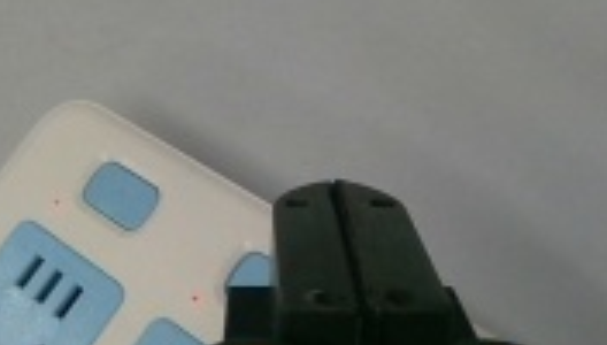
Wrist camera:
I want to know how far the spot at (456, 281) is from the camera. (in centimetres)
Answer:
The spot at (456, 281) sits about 17.2 centimetres away.
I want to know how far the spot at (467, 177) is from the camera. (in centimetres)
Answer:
The spot at (467, 177) sits about 18.1 centimetres away.
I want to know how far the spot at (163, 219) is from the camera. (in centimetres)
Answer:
The spot at (163, 219) sits about 16.0 centimetres away.
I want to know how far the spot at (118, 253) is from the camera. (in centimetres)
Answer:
The spot at (118, 253) sits about 15.9 centimetres away.
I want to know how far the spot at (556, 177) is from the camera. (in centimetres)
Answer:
The spot at (556, 177) sits about 17.6 centimetres away.
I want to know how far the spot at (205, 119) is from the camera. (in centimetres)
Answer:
The spot at (205, 119) sits about 20.2 centimetres away.
